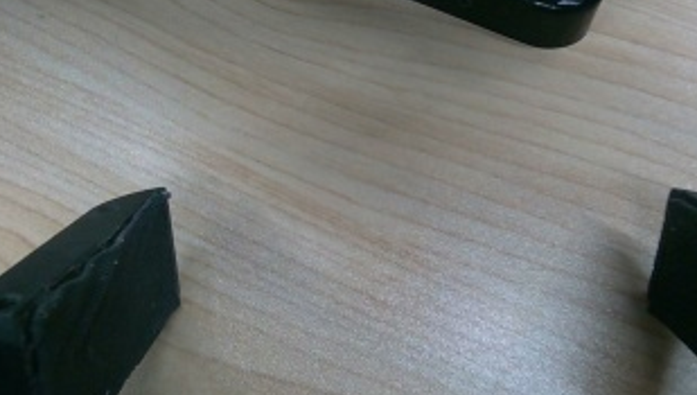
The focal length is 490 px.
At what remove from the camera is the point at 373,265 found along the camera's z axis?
98 mm

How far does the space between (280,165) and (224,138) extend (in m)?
0.01

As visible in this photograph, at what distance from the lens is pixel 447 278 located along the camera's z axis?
9.7 centimetres

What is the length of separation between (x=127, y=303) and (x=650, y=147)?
108 mm

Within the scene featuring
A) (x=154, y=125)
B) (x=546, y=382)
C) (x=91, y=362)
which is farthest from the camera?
(x=154, y=125)

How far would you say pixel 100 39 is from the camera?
0.411 feet

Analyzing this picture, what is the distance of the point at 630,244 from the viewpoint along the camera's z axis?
9.8cm

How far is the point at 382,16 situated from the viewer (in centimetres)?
12.5

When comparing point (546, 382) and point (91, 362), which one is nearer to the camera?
point (91, 362)

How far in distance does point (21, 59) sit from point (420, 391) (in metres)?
0.12

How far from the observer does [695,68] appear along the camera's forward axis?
0.377 feet

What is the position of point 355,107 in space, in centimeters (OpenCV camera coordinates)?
(0.2, -2.1, 11.4)

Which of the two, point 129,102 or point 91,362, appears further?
point 129,102

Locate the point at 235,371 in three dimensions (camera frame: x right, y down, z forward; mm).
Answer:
(-20, 31, 92)

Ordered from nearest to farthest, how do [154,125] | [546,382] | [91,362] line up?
[91,362] < [546,382] < [154,125]

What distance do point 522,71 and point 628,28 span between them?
0.107ft

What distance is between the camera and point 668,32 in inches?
4.71

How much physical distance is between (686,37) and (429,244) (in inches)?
3.47

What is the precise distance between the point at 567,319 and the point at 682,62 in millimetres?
74

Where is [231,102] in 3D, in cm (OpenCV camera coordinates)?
(-2.7, -2.2, 11.6)

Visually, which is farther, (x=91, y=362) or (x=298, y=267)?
(x=298, y=267)

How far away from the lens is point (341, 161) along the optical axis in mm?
108

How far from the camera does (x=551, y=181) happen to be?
0.10 m
